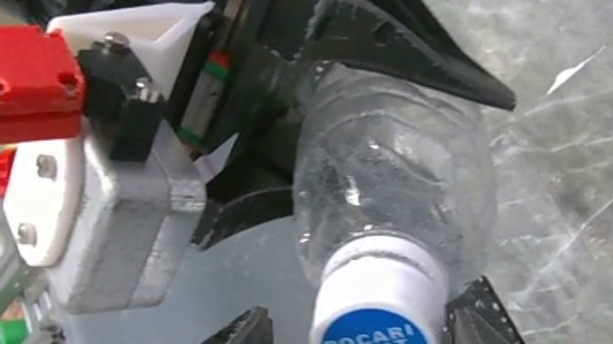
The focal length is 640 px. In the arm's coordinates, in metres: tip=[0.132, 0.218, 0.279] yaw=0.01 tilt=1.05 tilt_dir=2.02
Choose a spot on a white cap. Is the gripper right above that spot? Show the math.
White cap: pixel (378, 320)
Where the gripper would land: (361, 319)
Error right in the picture ~ 0.011 m
Error up in the picture ~ 0.001 m
Picture right, in the arm's axes = (cos(yaw), sin(yaw)) = (cos(0.01), sin(0.01)) = (1.000, 0.010)
Picture up, in the arm's axes = (-sin(yaw), cos(yaw)) = (-0.010, 1.000)
Move = error right * picture right + error up * picture up = 0.011 * (1.000, 0.010) + 0.001 * (-0.010, 1.000) = (0.011, 0.001) m
Goal = tip + move = (0.132, 0.218) + (0.011, 0.001) = (0.143, 0.219) m
Length of the move = sqrt(0.011**2 + 0.001**2) = 0.011 m
Lined up (within 0.02 m)? 0.011 < 0.02, so yes
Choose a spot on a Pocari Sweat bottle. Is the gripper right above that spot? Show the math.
Pocari Sweat bottle: pixel (396, 207)
Where the gripper would land: (361, 319)
Error right in the picture ~ -0.009 m (as if seen from straight overhead; perspective puts the point's pixel right of the landing spot)
Error up in the picture ~ 0.029 m
Picture right, in the arm's axes = (cos(yaw), sin(yaw)) = (cos(0.01), sin(0.01)) = (1.000, 0.010)
Picture up, in the arm's axes = (-sin(yaw), cos(yaw)) = (-0.010, 1.000)
Move = error right * picture right + error up * picture up = -0.009 * (1.000, 0.010) + 0.029 * (-0.010, 1.000) = (-0.009, 0.029) m
Goal = tip + move = (0.132, 0.218) + (-0.009, 0.029) = (0.123, 0.247) m
Length of the move = sqrt((-0.009)**2 + 0.029**2) = 0.030 m
Lined up (within 0.02 m)? 0.030 >= 0.02, so no
